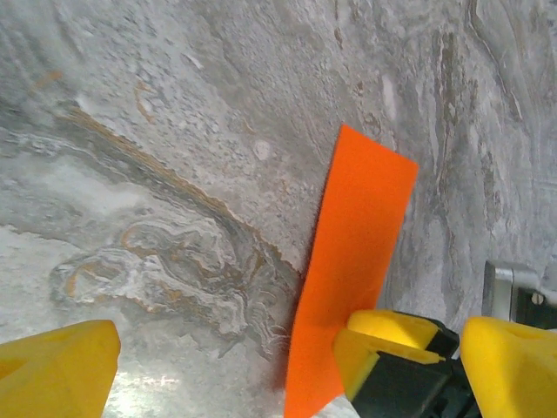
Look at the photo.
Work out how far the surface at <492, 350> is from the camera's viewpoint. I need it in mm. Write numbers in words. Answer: eighty millimetres
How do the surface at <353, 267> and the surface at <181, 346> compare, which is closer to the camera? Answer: the surface at <181, 346>
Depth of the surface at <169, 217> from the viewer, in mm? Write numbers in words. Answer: one hundred fifty-four millimetres
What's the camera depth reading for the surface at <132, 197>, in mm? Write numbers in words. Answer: one hundred forty-two millimetres
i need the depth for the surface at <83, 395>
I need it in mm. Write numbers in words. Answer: seventy-nine millimetres
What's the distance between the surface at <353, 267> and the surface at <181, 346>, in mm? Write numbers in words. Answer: one hundred thirty-three millimetres
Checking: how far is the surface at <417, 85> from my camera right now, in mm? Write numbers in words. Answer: two hundred fifty-eight millimetres
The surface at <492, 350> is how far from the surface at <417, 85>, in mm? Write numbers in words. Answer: two hundred twenty-five millimetres
